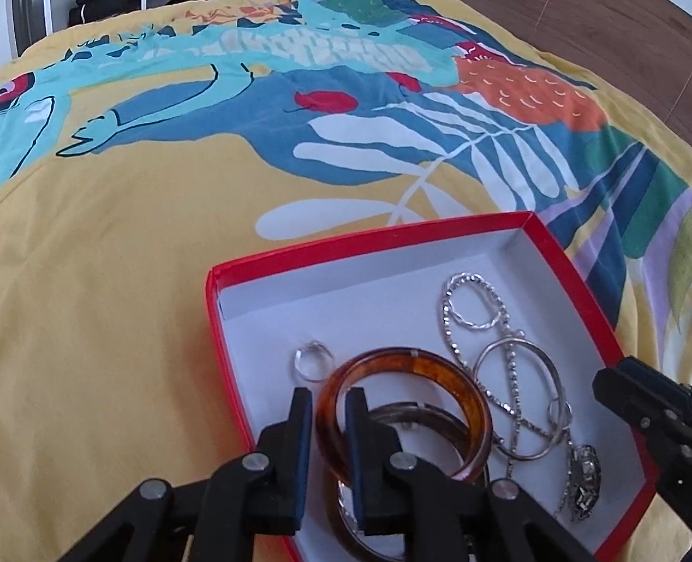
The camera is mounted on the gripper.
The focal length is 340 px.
closer to camera (pixel <377, 162> vs the red box at pixel <366, 256>): the red box at pixel <366, 256>
closer: the bed at pixel <60, 324> or pixel <288, 119>: the bed at pixel <60, 324>
camera depth of pixel <85, 396>: 0.11 m
less depth (pixel <237, 489> vs pixel <280, 398>): pixel <237, 489>
closest to lens, pixel <162, 541> or pixel <456, 37>: pixel <162, 541>
